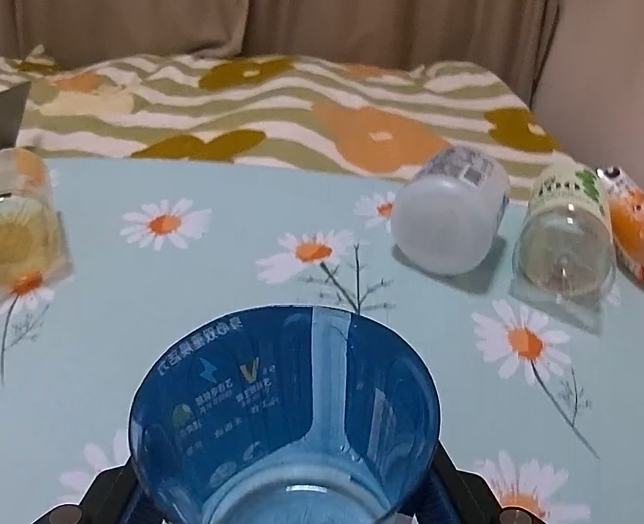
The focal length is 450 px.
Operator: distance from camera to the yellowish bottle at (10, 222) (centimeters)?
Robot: About 20.4 centimeters
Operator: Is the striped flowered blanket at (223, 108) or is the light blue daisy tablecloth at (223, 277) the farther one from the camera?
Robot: The striped flowered blanket
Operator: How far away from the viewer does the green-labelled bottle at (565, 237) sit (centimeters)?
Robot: About 23.5 centimeters
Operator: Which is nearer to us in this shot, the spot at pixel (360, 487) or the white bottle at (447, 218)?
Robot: The spot at pixel (360, 487)
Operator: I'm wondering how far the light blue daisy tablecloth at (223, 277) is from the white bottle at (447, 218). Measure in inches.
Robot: About 5.0 inches
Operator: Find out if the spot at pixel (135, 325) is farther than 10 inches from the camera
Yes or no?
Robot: No
